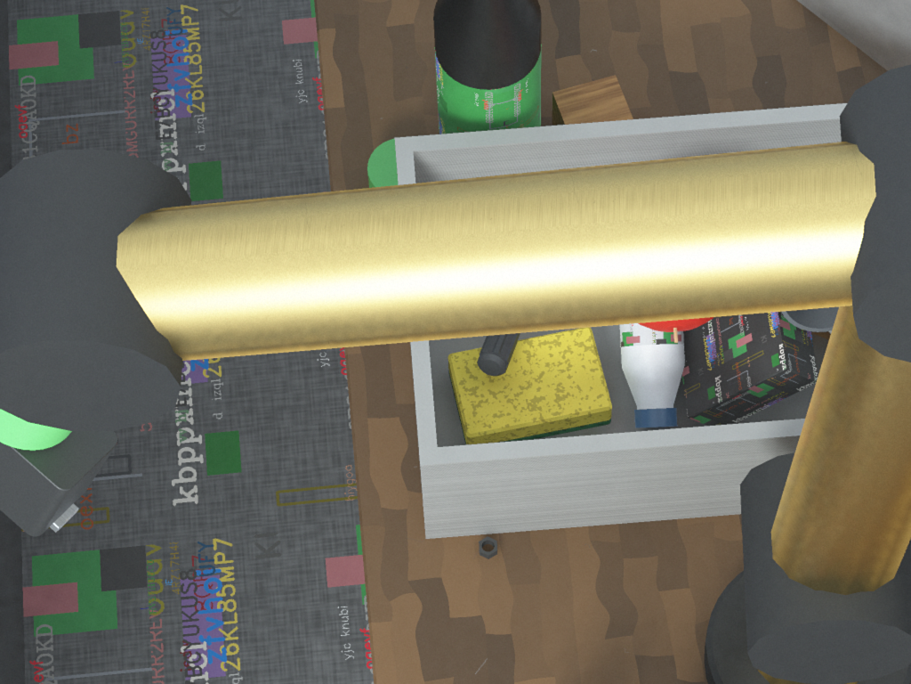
Input: Estimate the distance between the camera and the sponge at (532, 390).
Output: 205 cm
Input: Find the distance between the surface at (577, 467) and the camera.
Output: 195 cm
Input: depth from camera for the nut at (487, 541)
Output: 202 cm
Input: Does the camera see the surface at (859, 285) at a greater distance than the surface at (828, 312)?
Output: No
Input: How far do you reckon the sponge at (532, 390) is from the nut at (487, 541)?
Output: 11 cm
Input: how much farther is the surface at (535, 525) compared to the surface at (640, 207)
Output: 57 cm
Input: Find the distance between the surface at (881, 116) and the camera.
Output: 143 cm
Input: What's the range from the camera to the surface at (715, 142)?
Output: 206 cm
